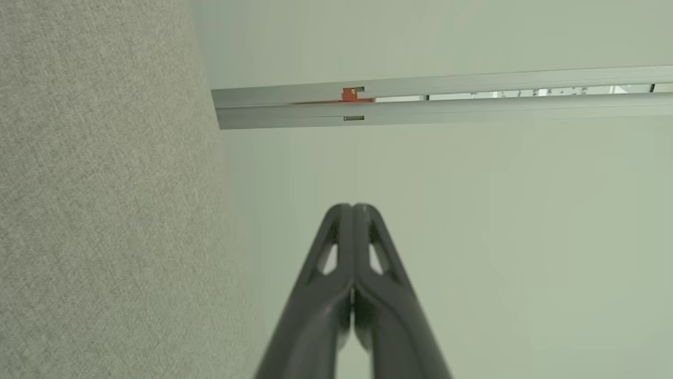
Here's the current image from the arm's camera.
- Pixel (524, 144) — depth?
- It's 742 mm away.
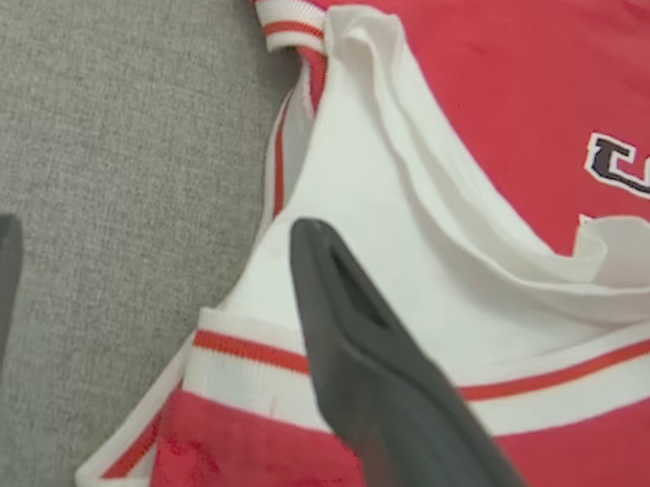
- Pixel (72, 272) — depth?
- It's 149 mm away.
